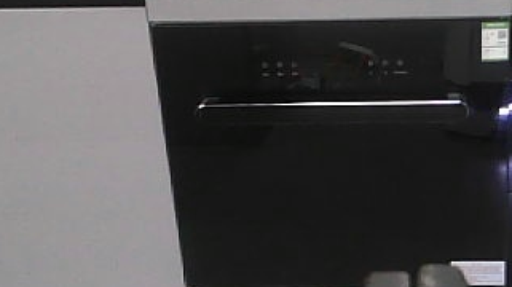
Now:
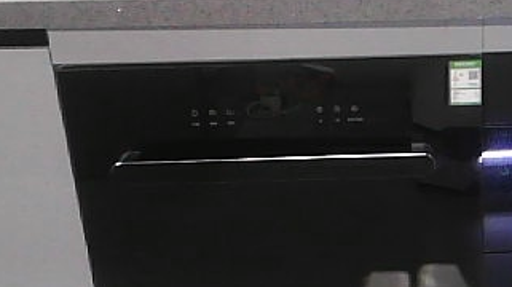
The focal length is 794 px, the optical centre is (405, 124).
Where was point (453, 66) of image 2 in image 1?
[485, 26]
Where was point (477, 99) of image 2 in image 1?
[505, 56]
